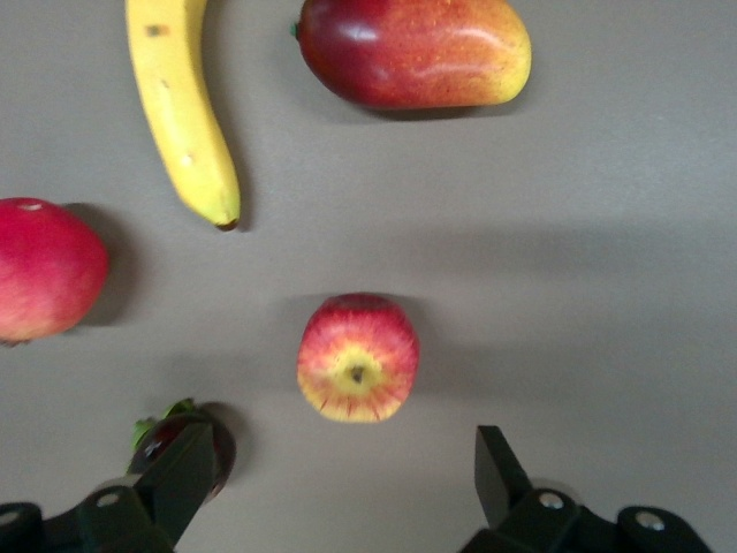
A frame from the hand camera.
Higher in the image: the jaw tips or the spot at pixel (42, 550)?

The jaw tips.

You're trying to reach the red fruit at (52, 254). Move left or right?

Left.

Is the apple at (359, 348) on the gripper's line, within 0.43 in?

No.

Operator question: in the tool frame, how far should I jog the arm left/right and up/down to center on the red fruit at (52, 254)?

Left 6.3 in, up 2.8 in.

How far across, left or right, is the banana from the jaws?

Left 3.9 in.

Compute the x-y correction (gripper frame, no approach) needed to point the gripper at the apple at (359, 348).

Right 0.2 in, up 0.9 in.

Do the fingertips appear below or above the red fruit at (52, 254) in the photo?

Below.

